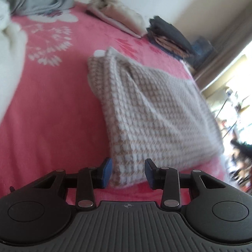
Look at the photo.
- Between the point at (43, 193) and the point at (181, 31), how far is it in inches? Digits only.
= 73.5
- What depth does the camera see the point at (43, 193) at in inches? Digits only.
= 2.4
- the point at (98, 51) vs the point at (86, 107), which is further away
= point at (98, 51)
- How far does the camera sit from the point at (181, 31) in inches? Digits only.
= 53.4
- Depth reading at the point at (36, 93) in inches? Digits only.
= 7.8
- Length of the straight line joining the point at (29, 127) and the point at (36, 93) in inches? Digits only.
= 2.5
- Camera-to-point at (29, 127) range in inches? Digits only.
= 6.7
